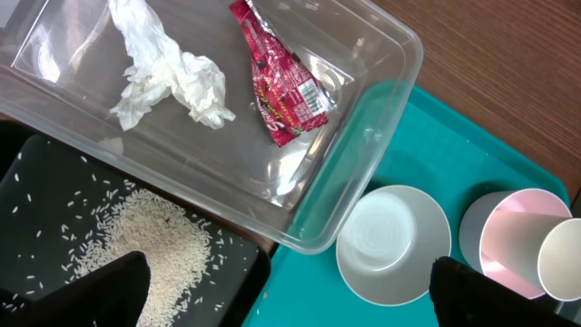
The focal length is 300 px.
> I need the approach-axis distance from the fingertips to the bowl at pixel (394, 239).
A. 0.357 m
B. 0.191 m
B. 0.191 m
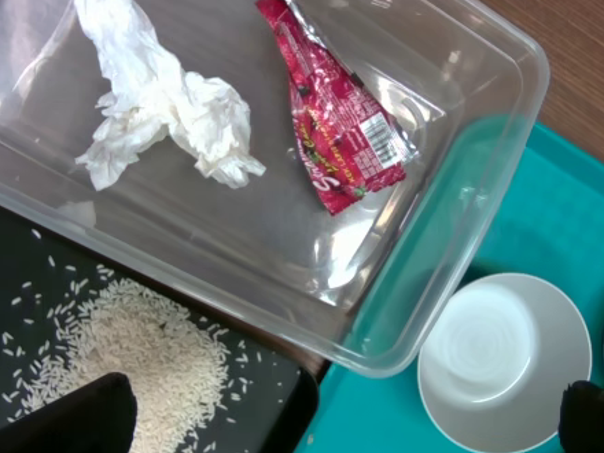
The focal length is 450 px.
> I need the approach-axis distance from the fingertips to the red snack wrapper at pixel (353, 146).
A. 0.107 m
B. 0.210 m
B. 0.210 m
